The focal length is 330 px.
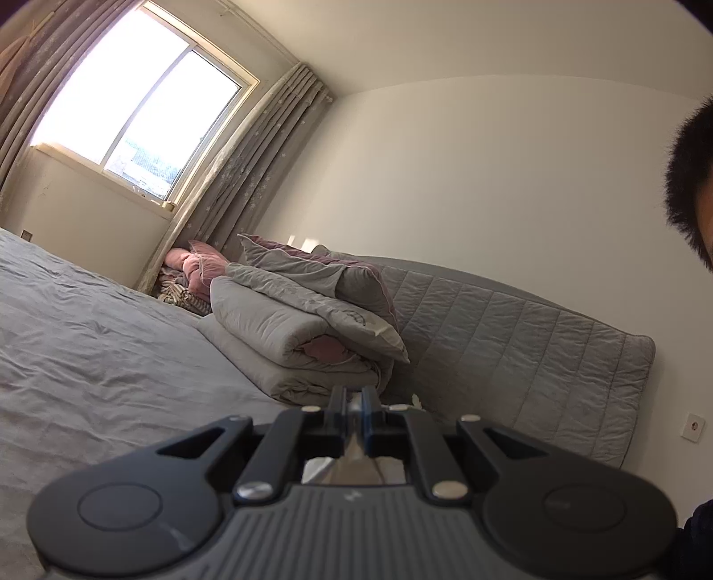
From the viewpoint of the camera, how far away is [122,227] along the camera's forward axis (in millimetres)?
1898

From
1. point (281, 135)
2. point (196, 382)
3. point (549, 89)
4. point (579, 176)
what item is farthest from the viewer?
point (281, 135)

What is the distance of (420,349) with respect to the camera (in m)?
1.268

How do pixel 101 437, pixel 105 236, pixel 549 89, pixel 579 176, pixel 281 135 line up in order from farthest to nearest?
pixel 281 135 → pixel 105 236 → pixel 549 89 → pixel 579 176 → pixel 101 437

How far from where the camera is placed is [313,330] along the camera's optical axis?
920 mm

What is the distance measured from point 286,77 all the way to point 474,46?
61.73 inches

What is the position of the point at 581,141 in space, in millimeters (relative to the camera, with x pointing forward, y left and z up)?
(1164, -1111, 836)

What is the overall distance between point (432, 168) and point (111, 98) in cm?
231.6

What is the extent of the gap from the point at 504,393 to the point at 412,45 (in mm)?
2285

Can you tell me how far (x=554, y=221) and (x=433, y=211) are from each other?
24.48 inches

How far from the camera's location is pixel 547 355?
0.992 metres

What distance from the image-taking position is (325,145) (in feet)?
8.119

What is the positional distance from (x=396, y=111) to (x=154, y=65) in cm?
193.4

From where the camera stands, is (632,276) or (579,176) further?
(579,176)

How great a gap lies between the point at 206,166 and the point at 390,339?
6.909ft

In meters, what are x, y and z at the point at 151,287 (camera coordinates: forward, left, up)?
(2.015, 1.389, 0.188)

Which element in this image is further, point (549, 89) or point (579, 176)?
point (549, 89)

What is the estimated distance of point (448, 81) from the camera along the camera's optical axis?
1.892m

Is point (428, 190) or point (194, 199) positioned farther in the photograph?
point (194, 199)

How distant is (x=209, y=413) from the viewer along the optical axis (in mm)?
550

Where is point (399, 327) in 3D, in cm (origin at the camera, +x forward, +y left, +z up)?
(137.4, -19.8, -5.6)

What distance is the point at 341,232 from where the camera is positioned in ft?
6.458

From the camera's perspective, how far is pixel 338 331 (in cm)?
94.1
